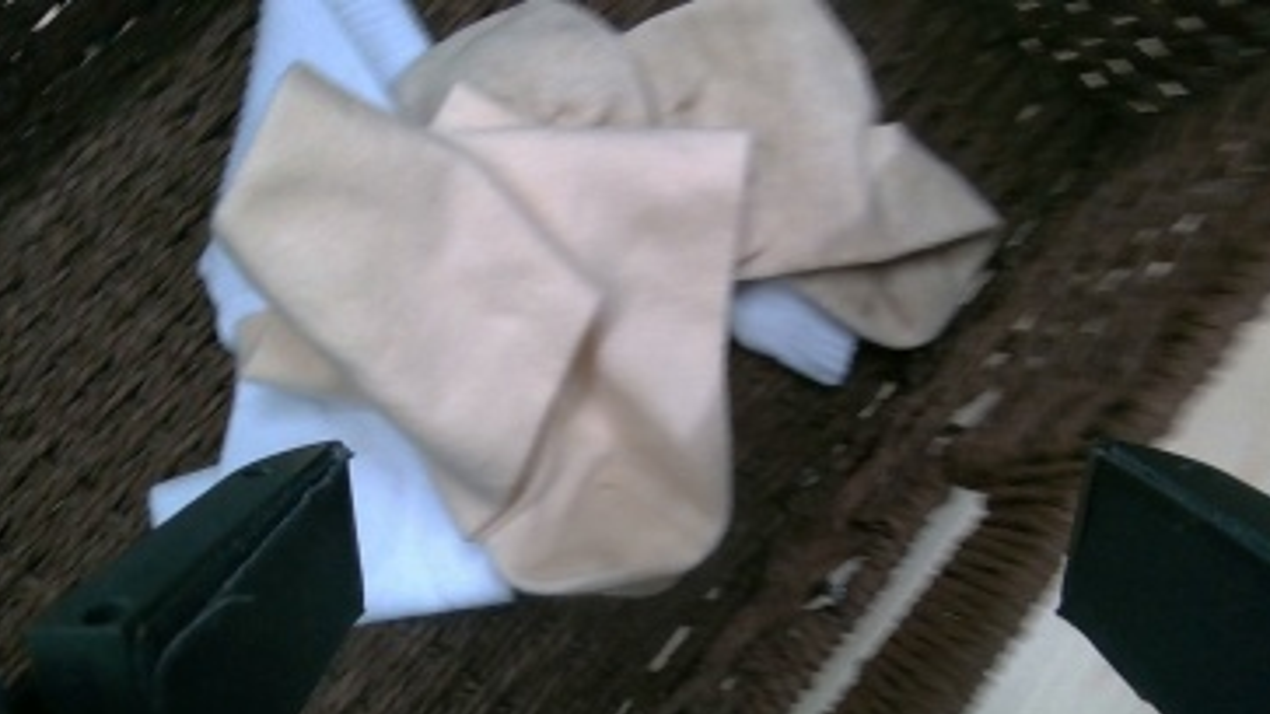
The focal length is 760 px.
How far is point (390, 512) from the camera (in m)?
0.202
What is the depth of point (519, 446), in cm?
17.5
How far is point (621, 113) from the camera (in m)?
0.201
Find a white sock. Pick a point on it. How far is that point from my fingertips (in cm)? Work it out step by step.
Where the fingertips would meet: pixel (702, 471), depth ≈ 11.4 cm
White sock: pixel (781, 327), depth ≈ 22.0 cm
Ahead = object depth - fingertip depth = 22.0 - 11.4 = 10.6 cm
Right of the fingertips ≈ 3.2 cm
Down from the fingertips ≈ -3.5 cm
Straight-line distance = √(ahead² + right² + down²) = √(10.6² + 3.2² + (-3.5)²) = 11.6 cm
